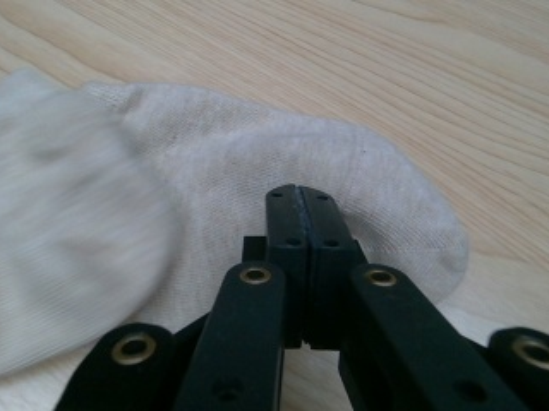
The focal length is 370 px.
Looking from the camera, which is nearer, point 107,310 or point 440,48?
point 107,310

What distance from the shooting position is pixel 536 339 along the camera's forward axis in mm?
58

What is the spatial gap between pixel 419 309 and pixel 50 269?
0.311 feet

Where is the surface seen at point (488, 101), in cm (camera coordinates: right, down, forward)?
(8.5, -4.2, 15.1)

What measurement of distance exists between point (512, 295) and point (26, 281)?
0.463 ft

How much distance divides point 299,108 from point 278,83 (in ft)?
0.047

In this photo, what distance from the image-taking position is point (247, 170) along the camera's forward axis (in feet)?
0.338

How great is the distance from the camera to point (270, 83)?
142 millimetres

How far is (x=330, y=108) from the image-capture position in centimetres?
14.0

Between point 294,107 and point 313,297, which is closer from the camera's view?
point 313,297

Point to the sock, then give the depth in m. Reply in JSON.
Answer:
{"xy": [229, 146], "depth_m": 0.108}

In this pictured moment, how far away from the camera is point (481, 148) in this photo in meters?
0.139

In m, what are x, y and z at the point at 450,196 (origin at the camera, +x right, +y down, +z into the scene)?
(0.060, -0.003, 0.128)

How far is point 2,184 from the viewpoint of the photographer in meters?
0.112

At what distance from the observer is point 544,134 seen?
146 millimetres

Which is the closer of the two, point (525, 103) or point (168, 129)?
point (168, 129)

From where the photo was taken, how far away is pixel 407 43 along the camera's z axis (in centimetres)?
16.1
